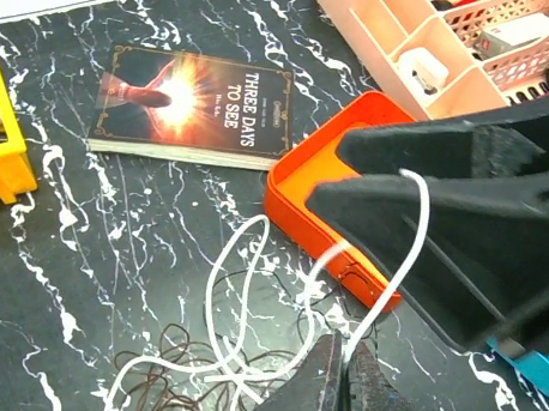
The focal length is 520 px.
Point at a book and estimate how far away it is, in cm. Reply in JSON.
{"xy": [189, 107], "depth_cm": 56.7}
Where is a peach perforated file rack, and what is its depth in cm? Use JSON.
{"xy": [387, 18], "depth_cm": 62.9}
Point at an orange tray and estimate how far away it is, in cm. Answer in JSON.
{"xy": [309, 167], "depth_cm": 58.3}
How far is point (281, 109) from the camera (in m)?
0.599
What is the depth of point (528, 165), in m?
0.193
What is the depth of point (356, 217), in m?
0.180
